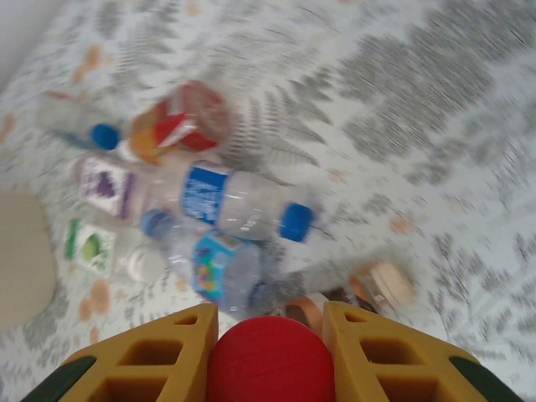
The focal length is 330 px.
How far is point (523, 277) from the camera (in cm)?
21.6
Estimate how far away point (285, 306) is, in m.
0.257
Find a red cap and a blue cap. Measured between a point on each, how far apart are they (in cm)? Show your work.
Red cap: at (269, 359), depth ≈ 7.3 cm
Blue cap: at (296, 218), depth ≈ 26.5 cm
Offset across the image ≈ 3.1 cm
Depth offset = 26.5 - 7.3 = 19.2 cm
Distance = √(offset across the image² + depth offset²) = √(3.1² + 19.2²) = 19.4 cm
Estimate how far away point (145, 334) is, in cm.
7.3
